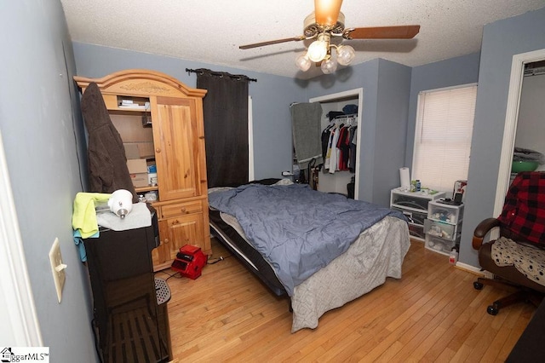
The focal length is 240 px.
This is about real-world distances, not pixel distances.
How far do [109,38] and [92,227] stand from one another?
2296 mm

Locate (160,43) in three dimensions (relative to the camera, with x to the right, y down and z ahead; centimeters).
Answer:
(-122, -150, 261)

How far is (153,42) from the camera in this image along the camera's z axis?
8.40 feet

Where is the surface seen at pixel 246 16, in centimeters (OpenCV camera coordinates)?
(-22, -142, 206)

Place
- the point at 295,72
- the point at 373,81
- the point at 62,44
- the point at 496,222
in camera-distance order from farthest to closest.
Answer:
1. the point at 295,72
2. the point at 373,81
3. the point at 496,222
4. the point at 62,44

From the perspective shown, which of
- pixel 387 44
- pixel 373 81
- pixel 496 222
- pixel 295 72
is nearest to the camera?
pixel 496 222

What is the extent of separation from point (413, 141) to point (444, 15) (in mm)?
1862

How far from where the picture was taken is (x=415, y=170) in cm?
368

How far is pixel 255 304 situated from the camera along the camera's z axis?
2.09 meters

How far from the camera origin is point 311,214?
7.73 ft

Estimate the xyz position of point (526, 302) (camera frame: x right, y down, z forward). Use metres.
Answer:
(2.13, 1.01, 2.00)

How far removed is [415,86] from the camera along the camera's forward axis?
353 cm

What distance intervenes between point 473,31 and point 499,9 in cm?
39

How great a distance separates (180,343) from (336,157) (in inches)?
129

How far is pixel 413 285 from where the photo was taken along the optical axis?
7.56 feet

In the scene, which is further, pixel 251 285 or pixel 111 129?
pixel 251 285

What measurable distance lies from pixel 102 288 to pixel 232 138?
8.21 feet

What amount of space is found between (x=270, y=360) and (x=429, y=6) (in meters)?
2.91

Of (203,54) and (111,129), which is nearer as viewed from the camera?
(111,129)

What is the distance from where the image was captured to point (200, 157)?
2678 millimetres

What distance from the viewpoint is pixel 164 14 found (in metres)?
2.02

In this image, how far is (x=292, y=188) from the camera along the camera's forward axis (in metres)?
3.41

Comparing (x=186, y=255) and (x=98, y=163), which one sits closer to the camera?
(x=98, y=163)
